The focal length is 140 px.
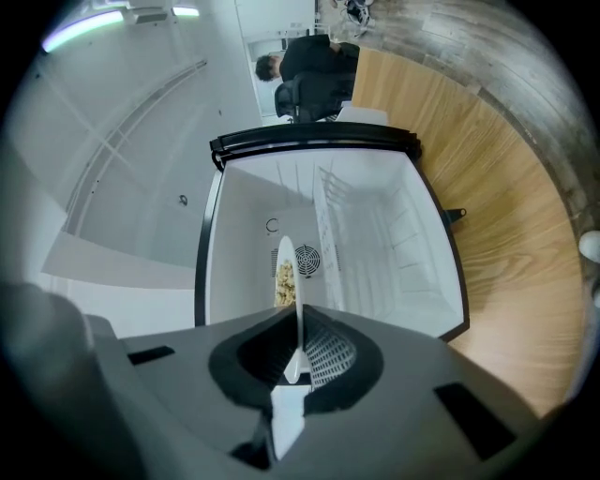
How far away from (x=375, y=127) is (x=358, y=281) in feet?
1.223

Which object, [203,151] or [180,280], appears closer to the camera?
[180,280]

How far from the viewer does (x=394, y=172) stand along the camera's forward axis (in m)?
0.301

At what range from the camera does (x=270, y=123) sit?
13.806 ft

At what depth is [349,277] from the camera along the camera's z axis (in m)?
0.362

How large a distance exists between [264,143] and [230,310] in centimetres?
31.8

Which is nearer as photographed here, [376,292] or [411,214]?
[411,214]

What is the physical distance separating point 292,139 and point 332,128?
8.1 cm

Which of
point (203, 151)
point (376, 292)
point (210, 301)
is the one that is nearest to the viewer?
point (210, 301)

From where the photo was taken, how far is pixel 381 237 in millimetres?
385

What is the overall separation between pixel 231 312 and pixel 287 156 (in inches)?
12.43

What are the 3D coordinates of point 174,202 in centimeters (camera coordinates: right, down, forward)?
(-213.4, -59.4, 191.3)

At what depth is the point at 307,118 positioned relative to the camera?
91.2 centimetres

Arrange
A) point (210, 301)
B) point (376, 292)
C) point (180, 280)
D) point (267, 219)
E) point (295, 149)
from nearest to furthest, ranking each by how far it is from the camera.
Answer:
1. point (210, 301)
2. point (295, 149)
3. point (376, 292)
4. point (267, 219)
5. point (180, 280)

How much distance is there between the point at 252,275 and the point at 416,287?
0.402 metres

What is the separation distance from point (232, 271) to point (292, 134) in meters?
0.287

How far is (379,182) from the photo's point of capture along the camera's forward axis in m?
0.337

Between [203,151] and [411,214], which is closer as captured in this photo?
[411,214]

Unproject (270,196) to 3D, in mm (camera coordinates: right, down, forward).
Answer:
(-81, -113, 372)

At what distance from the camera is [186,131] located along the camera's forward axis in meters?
2.158

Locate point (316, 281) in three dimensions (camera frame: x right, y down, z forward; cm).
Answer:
(4.3, 11.6, 36.3)

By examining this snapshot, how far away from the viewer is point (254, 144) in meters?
0.245

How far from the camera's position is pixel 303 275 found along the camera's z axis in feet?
1.213
